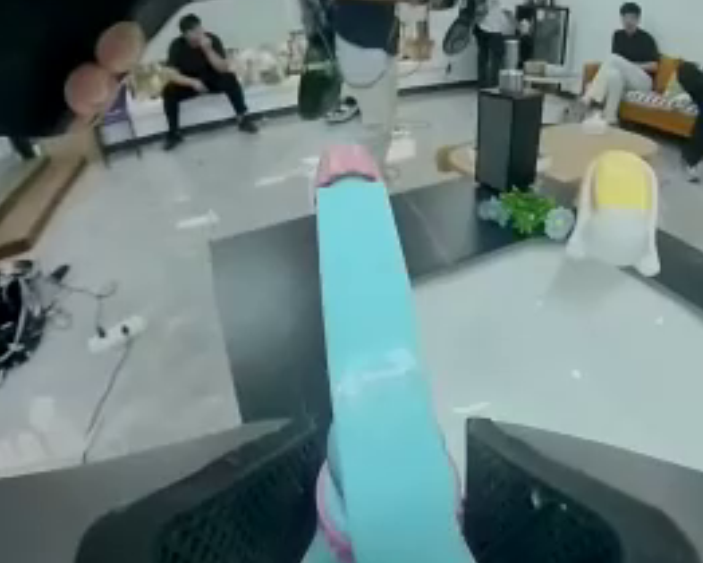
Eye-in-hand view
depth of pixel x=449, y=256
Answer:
41 cm
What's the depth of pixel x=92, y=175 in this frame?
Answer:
294 cm
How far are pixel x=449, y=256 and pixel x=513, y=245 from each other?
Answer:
7 cm
